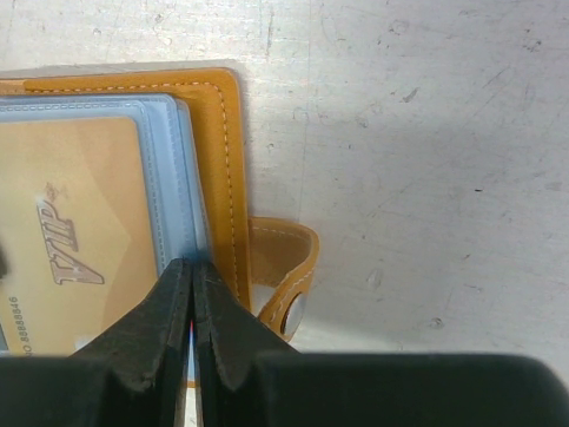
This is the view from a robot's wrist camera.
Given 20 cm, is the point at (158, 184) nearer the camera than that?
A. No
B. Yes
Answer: B
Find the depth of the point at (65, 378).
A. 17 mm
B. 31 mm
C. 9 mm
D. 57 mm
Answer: B
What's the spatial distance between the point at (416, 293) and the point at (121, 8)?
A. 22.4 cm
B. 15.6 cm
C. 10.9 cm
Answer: C
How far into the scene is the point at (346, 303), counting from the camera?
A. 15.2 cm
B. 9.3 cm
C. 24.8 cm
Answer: A
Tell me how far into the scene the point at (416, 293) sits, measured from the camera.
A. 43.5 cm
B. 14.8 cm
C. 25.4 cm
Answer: B
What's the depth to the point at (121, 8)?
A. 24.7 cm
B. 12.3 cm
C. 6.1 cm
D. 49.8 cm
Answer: B
